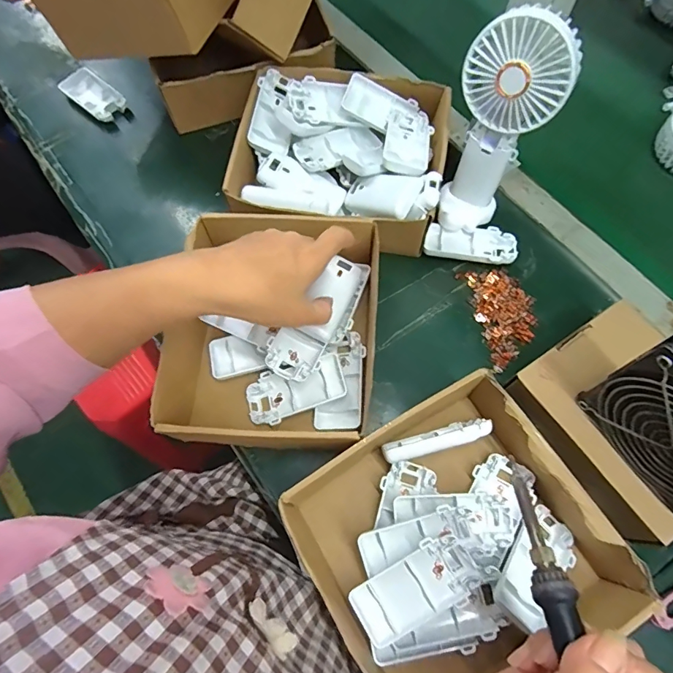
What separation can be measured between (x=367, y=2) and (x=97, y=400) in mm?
735

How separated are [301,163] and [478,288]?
0.754 ft

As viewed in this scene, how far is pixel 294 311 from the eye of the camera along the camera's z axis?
35.5cm

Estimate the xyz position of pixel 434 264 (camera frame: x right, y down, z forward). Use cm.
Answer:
(10.6, -7.7, 48.0)

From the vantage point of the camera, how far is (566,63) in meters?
0.345

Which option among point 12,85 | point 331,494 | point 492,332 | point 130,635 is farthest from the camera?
point 12,85

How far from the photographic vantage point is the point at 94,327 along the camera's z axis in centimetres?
31.1

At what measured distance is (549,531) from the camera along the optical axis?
1.225ft

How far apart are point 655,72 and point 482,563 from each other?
2.078ft

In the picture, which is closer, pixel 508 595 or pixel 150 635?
pixel 150 635

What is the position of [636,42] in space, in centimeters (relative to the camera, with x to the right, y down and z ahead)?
(39.5, -38.7, 59.9)

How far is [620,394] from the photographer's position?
315mm

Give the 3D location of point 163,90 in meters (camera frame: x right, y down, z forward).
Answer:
(-0.194, -0.274, 0.502)

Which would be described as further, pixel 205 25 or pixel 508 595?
pixel 205 25

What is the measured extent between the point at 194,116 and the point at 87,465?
3.261 ft

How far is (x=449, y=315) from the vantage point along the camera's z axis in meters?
0.458

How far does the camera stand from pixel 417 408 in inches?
13.82

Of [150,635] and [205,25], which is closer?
[150,635]

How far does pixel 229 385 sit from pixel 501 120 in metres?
0.345

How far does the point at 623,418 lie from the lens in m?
0.324

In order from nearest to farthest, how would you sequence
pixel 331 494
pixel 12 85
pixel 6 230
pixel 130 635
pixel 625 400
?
pixel 130 635 < pixel 625 400 < pixel 331 494 < pixel 12 85 < pixel 6 230

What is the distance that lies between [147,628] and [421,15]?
856 mm

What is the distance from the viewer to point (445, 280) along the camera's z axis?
0.473m
